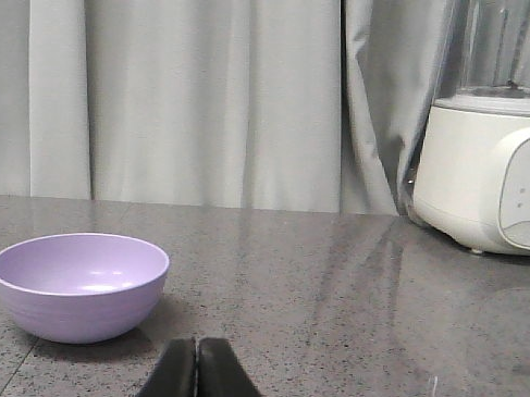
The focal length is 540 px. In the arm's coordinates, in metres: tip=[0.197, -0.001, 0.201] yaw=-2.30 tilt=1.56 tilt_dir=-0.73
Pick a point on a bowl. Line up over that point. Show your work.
Bowl: pixel (79, 284)
Going straight down, the gripper lands: below the picture
Error right in the picture ≈ -0.094 m
Error up in the picture ≈ 0.323 m
Picture right, in the arm's axes = (cos(yaw), sin(yaw)) = (cos(-2.30), sin(-2.30)) = (-0.666, -0.746)
Picture up, in the arm's axes = (-sin(yaw), cos(yaw)) = (0.746, -0.666)
Move = error right × picture right + error up × picture up = -0.094 × (-0.666, -0.746) + 0.323 × (0.746, -0.666) = (0.304, -0.145) m
Target = tip + move = (0.197, -0.001) + (0.304, -0.145) = (0.501, -0.146) m
Length of the move = √(0.304² + (-0.145)²) = 0.337 m
Lined up before moving (within 0.02 m)? 0.337 ≥ 0.02, so no
